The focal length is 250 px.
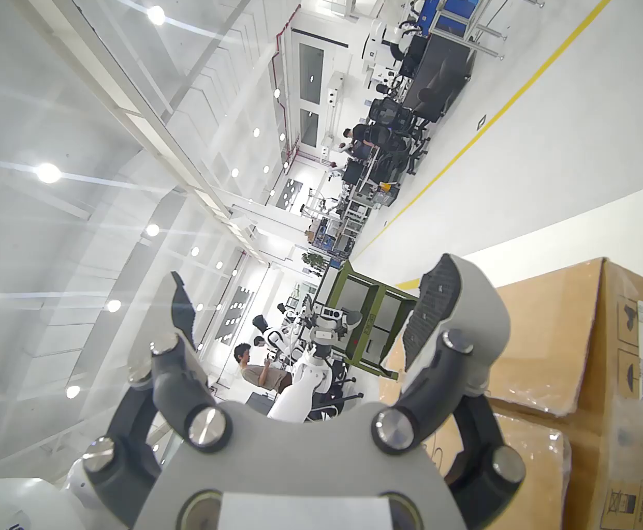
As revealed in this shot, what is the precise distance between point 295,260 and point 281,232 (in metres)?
1.004

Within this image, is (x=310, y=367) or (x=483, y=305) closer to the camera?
(x=483, y=305)

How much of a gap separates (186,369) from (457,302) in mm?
87

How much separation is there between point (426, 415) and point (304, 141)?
7421 mm

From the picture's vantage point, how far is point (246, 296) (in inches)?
268.95

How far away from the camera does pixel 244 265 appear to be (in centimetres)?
709.6

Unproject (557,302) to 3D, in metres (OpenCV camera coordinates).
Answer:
(0.186, 0.030, 0.190)

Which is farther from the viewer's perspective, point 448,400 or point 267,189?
point 267,189

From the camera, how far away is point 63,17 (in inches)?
62.63

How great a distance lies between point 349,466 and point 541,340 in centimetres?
21.6

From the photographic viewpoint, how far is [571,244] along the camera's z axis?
1.171 ft

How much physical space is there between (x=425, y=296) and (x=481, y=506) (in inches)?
2.52

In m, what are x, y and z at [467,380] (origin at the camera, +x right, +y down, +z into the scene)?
(0.041, 0.033, 0.070)

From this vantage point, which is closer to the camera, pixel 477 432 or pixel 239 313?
pixel 477 432

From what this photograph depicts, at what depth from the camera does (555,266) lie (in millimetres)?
373

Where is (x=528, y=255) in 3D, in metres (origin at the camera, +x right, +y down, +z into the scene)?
(0.373, -0.016, 0.439)

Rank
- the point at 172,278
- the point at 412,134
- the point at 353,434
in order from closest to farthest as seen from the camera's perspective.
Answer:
the point at 353,434
the point at 172,278
the point at 412,134

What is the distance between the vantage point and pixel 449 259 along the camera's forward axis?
9.3cm

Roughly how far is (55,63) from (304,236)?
16.112 ft

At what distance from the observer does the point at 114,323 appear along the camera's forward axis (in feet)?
13.437

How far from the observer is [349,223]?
6.228 metres

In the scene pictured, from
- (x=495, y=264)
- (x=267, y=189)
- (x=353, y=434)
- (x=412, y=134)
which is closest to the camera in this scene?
(x=353, y=434)

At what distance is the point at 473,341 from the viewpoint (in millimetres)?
77
